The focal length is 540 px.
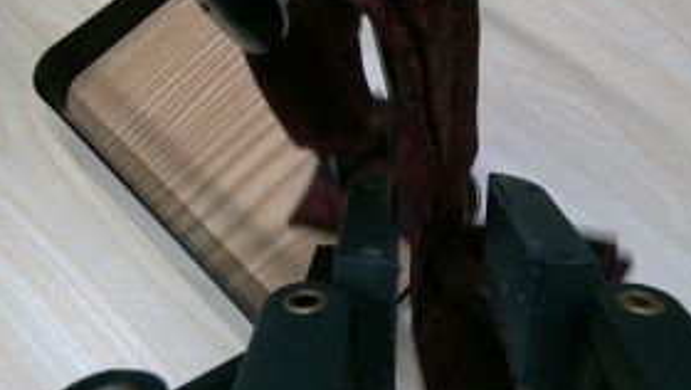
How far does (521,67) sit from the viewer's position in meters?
0.254

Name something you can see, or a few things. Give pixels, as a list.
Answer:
- dark red bow tie (430, 136)

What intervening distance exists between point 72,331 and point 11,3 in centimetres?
19.6

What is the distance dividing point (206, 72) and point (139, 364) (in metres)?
0.137

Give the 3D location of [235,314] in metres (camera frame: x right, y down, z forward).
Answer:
(-0.046, 0.051, 0.234)

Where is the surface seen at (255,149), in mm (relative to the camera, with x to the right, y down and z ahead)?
(-41, -21, 251)

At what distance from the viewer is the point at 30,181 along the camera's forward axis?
273 mm

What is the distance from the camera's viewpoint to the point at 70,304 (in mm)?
248

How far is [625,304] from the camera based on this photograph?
0.222 feet

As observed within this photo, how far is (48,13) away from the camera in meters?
0.310

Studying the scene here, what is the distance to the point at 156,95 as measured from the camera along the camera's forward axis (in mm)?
269

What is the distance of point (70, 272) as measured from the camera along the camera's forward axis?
9.96 inches

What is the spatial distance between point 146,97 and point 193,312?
0.353 feet

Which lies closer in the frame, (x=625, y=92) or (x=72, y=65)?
(x=625, y=92)

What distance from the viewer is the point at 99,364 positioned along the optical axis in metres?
0.236

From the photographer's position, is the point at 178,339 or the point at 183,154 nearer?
the point at 178,339

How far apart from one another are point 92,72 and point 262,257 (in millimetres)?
135

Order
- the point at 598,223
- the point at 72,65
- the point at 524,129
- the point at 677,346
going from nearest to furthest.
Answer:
the point at 677,346 < the point at 598,223 < the point at 524,129 < the point at 72,65
